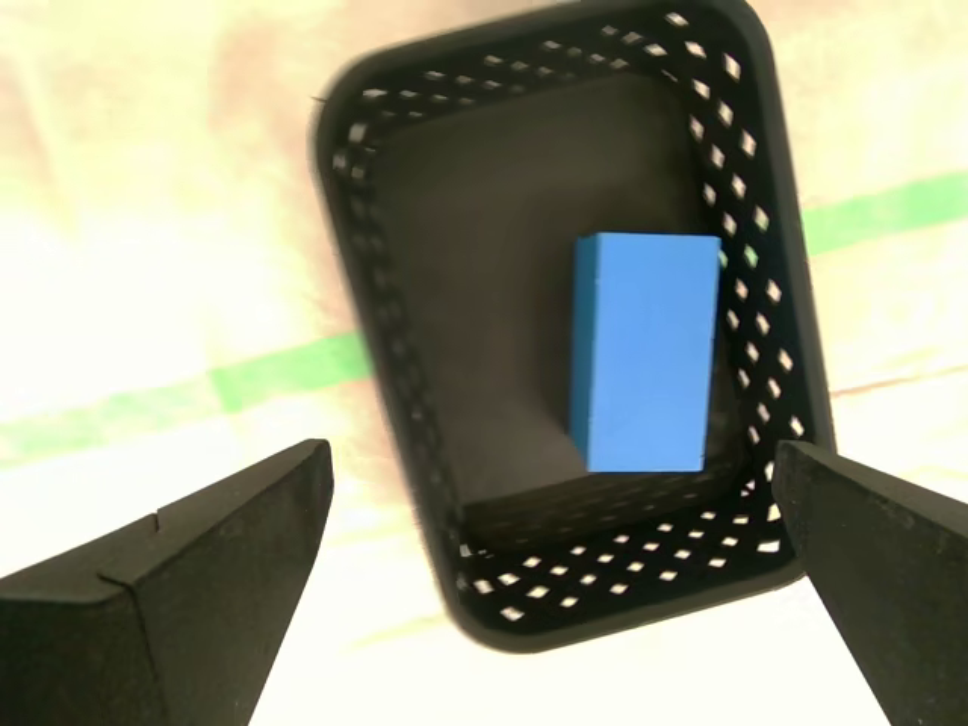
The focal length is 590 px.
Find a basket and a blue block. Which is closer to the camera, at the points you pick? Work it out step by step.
Basket: at (489, 144), depth ≈ 22.5 cm
Blue block: at (643, 331), depth ≈ 19.7 cm
Compare the depths: 19.7 < 22.5
Closer to the camera: blue block
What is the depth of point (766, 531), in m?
0.221
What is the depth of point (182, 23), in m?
0.212
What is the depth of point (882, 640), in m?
0.080
